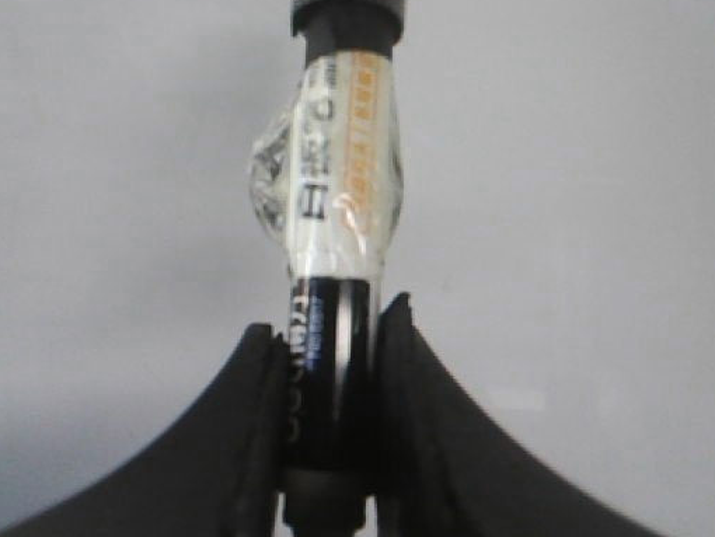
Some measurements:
- depth from camera for the spot at pixel <711, 161>
- 206 millimetres
- What depth does the camera see the spot at pixel <184, 366> at?
- 224 millimetres
- Tell me if the spot at pixel <286, 241> is farther away than the spot at pixel <539, 382>.
- no
- Distance from camera: which is greater, the spot at pixel <484, 422> or the spot at pixel <28, 20>?
- the spot at pixel <28, 20>
- The spot at pixel <711, 161> from the spot at pixel <539, 382>, distance?
- 87 millimetres
- Determine the distance from the spot at pixel <28, 20> to the spot at pixel <184, 366>.
- 113 millimetres
- The spot at pixel <220, 145> is how far from the camera?
- 195 millimetres
